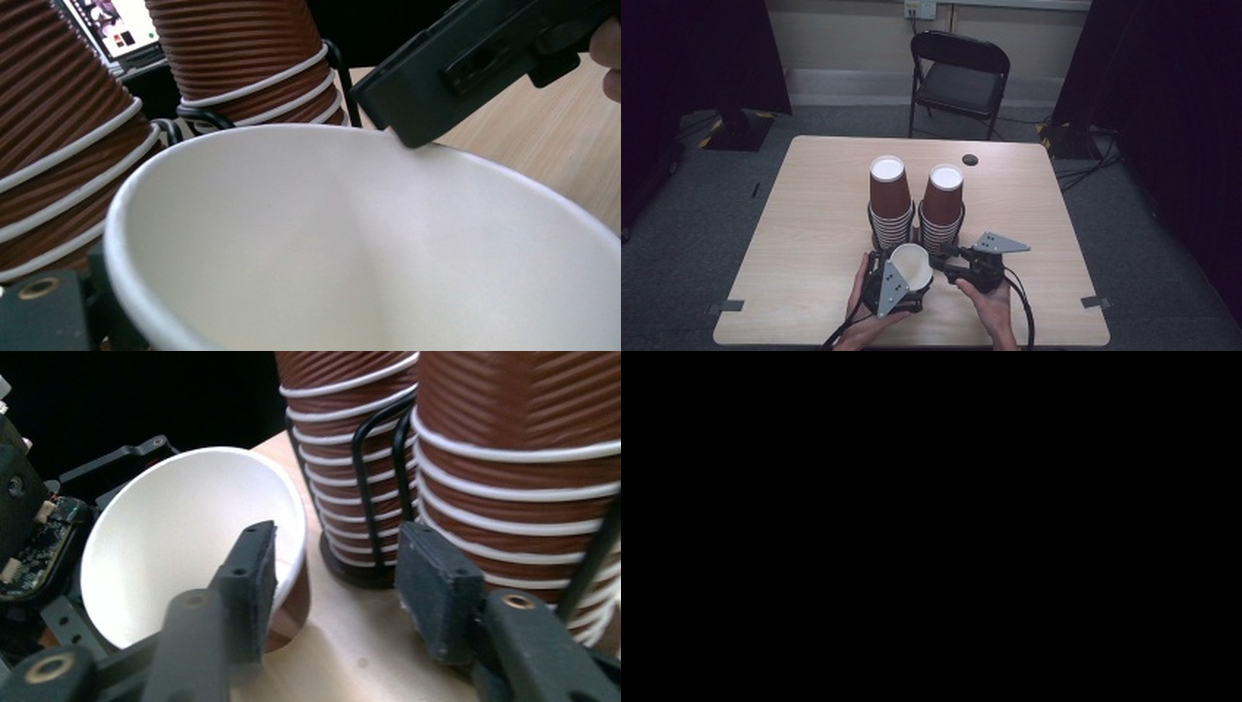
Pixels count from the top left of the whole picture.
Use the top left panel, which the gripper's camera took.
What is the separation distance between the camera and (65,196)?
4.28 inches

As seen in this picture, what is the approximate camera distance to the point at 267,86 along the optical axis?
0.15 meters

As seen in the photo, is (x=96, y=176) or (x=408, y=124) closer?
(x=408, y=124)

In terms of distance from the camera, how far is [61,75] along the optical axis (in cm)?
10.8

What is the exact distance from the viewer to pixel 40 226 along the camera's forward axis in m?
0.11

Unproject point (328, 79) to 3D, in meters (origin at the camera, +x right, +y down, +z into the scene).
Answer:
(0.011, -0.052, 0.173)

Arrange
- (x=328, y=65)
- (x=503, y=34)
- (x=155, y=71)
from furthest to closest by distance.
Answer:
(x=155, y=71)
(x=328, y=65)
(x=503, y=34)

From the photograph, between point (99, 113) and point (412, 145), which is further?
point (99, 113)

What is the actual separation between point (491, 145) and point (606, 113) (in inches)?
3.66

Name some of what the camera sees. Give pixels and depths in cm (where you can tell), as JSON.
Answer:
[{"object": "lit screen", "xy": [116, 28], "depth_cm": 163.4}, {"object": "cup", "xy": [352, 247]}]

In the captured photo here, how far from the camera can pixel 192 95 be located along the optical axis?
159 mm

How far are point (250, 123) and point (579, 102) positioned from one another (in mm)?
309

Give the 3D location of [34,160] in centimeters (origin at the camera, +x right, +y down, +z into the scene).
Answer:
(-8.9, -0.5, 10.2)

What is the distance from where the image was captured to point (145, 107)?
3.108 feet

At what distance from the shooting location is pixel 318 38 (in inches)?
6.64

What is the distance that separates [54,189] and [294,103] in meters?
0.10

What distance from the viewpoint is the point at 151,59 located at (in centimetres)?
161.4

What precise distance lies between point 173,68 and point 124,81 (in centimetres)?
86.5
